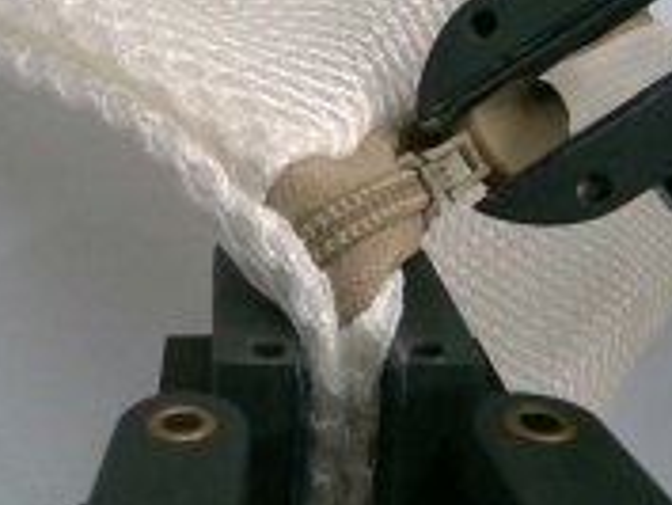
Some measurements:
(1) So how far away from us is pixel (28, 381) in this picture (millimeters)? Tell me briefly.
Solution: Along the camera's viewing axis, pixel (28, 381) is 115 mm out.
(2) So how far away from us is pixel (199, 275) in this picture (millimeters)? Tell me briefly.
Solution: Along the camera's viewing axis, pixel (199, 275) is 137 mm out.
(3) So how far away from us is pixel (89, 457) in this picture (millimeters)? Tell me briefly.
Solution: Along the camera's viewing axis, pixel (89, 457) is 114 mm out.
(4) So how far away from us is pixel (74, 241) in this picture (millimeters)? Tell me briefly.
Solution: Along the camera's viewing axis, pixel (74, 241) is 132 mm out.
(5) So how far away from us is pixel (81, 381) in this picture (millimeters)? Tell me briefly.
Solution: Along the camera's viewing axis, pixel (81, 381) is 120 mm out.
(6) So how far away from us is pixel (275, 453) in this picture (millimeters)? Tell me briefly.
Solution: Along the camera's viewing axis, pixel (275, 453) is 73 mm out.
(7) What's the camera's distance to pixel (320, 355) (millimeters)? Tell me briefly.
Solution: The camera is separated from pixel (320, 355) by 76 mm.
